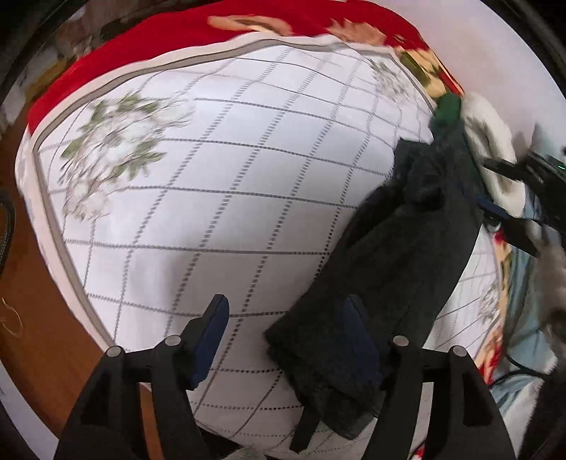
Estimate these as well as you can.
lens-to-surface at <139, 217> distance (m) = 0.155
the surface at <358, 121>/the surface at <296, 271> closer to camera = surface at <296, 271>
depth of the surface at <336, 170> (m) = 0.209
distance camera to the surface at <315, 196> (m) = 0.199
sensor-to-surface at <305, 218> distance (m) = 0.194
